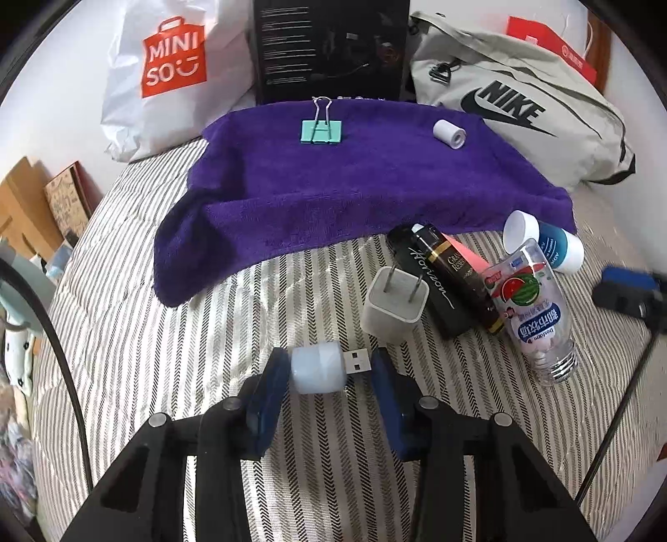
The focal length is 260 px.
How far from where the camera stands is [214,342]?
5.13 inches

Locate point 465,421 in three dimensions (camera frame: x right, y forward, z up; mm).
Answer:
(44, 67, -43)

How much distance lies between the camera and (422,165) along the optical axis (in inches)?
8.63

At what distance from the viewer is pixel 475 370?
120 millimetres

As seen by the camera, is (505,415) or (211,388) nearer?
(505,415)

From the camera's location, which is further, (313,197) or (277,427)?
(313,197)

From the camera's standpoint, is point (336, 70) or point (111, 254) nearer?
point (111, 254)

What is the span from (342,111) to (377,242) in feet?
0.662

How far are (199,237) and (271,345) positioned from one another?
73 mm

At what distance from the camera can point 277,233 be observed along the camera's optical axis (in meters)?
0.149

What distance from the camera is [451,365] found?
12.2 cm

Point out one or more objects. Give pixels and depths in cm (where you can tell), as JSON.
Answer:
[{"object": "purple towel", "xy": [334, 188]}, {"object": "white charger", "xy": [396, 309], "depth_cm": 11.2}, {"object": "white roll", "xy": [449, 132], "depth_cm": 23.4}, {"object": "small USB light", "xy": [329, 370], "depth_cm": 10.7}, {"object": "teal binder clip", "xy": [321, 131], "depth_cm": 23.1}, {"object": "striped bedspread", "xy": [167, 317], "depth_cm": 13.7}]

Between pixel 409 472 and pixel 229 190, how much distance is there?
0.680 feet

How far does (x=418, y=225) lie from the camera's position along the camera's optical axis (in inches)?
6.22

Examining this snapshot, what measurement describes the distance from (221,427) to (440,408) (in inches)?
2.71

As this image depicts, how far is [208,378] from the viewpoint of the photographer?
0.391 ft

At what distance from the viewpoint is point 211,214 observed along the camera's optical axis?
0.132 m

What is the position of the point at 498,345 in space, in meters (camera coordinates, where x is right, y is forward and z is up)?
(0.101, 0.127, -0.033)
